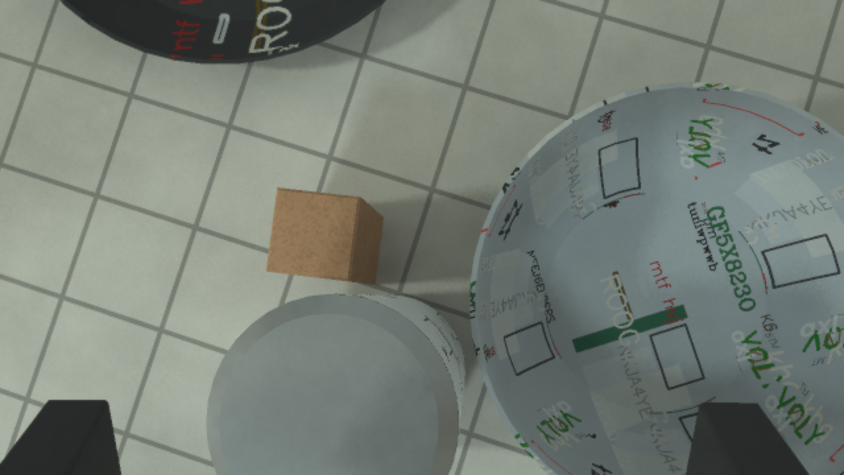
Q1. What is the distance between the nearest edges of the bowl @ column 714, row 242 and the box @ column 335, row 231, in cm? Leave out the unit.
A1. 3.4

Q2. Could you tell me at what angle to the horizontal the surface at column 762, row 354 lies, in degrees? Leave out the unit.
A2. 46

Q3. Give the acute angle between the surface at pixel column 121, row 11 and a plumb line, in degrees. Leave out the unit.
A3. 48

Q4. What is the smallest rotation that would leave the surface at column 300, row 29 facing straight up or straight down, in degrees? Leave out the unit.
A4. 42

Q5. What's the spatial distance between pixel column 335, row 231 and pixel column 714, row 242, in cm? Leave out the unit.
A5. 13.5

